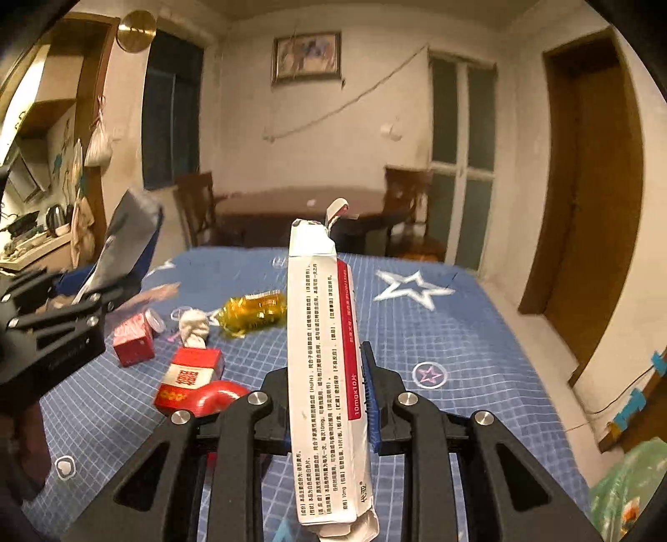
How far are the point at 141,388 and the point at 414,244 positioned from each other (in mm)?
1960

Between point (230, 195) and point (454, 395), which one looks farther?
point (230, 195)

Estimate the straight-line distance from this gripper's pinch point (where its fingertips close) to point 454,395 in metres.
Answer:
0.186

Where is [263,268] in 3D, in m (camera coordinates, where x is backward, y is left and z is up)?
(-0.536, 0.153, 0.032)

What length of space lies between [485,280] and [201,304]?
260.2cm

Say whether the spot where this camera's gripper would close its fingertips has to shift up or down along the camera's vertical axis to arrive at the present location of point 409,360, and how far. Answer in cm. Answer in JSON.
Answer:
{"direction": "down", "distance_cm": 5.6}

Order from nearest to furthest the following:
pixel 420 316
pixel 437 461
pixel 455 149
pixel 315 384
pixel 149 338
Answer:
pixel 437 461 < pixel 315 384 < pixel 149 338 < pixel 420 316 < pixel 455 149

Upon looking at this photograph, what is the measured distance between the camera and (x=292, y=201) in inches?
50.69

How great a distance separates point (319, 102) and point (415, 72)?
0.897 m

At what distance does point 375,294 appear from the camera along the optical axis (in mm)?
441

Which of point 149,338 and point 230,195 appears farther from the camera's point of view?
point 230,195

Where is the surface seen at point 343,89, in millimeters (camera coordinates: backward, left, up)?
(-1711, -75, 1643)

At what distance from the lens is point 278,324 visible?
1.169 ft

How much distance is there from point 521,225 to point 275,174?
2236mm

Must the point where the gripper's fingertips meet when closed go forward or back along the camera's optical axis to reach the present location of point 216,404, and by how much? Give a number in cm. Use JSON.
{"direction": "forward", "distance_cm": 3.2}

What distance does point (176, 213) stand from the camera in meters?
1.646

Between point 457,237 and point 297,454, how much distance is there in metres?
2.528

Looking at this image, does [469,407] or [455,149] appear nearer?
[469,407]

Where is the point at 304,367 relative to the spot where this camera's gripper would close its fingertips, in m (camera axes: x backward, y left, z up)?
(0.047, 0.011, 0.009)

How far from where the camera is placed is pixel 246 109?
6.039ft

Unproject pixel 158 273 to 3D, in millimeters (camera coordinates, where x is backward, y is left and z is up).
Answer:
(-518, 429, 26)

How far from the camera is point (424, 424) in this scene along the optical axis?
0.212 ft

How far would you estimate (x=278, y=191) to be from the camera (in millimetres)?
1700

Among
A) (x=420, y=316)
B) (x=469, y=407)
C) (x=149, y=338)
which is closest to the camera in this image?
(x=469, y=407)

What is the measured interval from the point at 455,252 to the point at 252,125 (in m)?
2.266

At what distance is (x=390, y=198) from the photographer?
157.9cm

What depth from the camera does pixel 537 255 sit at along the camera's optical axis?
1.524 metres
